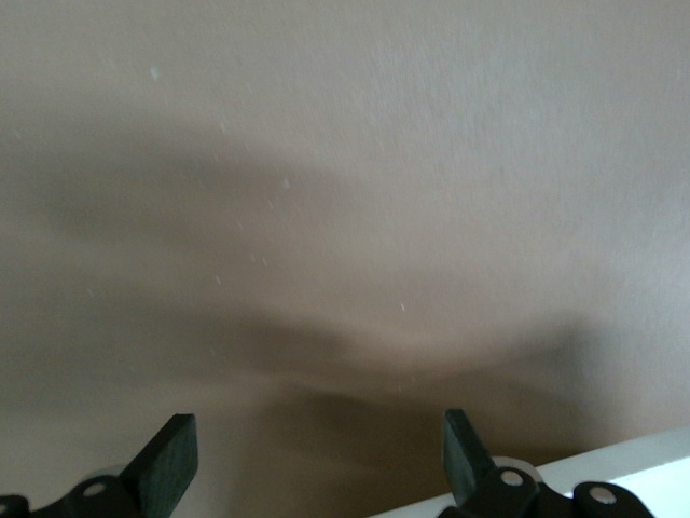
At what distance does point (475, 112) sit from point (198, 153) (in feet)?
0.381

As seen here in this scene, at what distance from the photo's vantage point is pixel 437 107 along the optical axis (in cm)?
17.3

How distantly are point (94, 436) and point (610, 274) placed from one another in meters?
0.266

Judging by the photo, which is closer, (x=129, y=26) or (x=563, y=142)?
(x=129, y=26)

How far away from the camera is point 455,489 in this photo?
130 mm

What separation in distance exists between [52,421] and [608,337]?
0.920 ft

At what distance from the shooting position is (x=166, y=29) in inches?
6.09

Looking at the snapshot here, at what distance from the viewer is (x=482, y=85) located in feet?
0.564

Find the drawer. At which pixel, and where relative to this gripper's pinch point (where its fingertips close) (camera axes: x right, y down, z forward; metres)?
(625,469), offset (0.116, 0.016, -0.007)

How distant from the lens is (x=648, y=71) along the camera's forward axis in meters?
0.177

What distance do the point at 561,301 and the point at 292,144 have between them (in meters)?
0.149

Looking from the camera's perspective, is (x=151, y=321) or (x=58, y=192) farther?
(x=151, y=321)

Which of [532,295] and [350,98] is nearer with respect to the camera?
[350,98]

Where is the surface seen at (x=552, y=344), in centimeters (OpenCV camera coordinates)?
(10.5, 4.2, 21.3)

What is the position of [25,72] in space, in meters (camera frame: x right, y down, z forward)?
(-0.120, -0.071, 0.155)

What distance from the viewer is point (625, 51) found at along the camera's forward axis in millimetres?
173

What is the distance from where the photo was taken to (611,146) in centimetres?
18.5

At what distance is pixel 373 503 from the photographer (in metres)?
0.232
